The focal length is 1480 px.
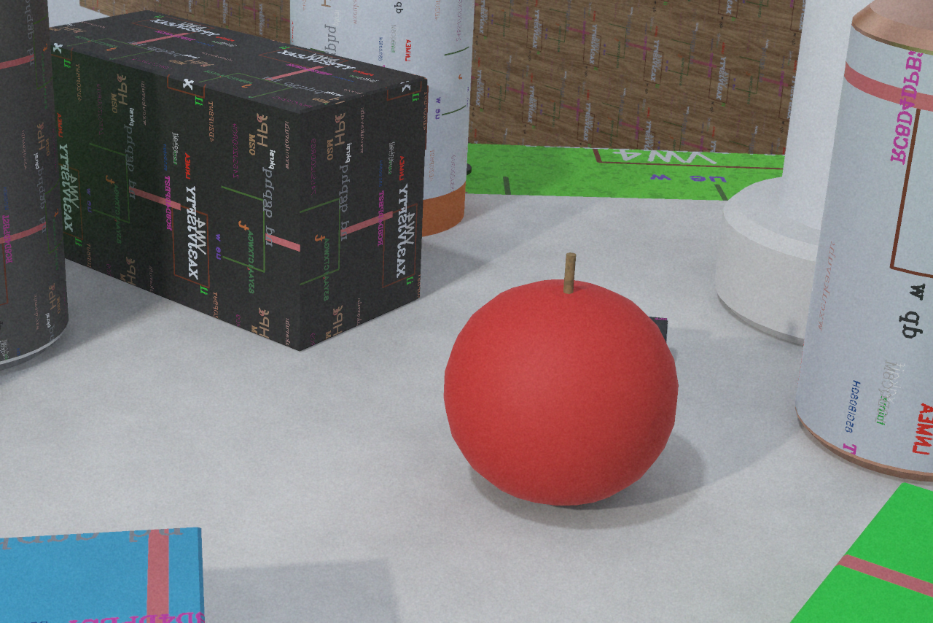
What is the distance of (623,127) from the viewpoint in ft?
11.508

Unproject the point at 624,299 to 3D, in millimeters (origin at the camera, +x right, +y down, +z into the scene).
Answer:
(40, -3, 378)

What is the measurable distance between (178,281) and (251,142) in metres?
0.066

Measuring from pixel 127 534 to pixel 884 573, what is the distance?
156 mm

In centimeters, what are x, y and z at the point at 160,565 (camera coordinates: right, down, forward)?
(-6.0, 5.0, 29.0)

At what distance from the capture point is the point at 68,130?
50.3cm

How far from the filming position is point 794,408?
44.3 centimetres

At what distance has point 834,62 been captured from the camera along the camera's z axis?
46.7 cm

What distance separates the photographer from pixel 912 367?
39.0cm

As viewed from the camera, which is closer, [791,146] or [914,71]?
[914,71]

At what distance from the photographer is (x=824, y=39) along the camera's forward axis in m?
0.469

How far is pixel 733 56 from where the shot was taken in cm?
322.6

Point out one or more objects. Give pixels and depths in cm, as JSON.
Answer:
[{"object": "box", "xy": [240, 173], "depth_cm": 45.6}]

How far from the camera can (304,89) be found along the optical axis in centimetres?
45.5

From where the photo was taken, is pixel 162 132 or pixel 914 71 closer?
pixel 914 71

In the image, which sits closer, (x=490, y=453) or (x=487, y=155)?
(x=490, y=453)

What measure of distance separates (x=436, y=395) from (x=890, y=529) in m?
0.157

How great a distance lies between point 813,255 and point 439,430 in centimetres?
13.9
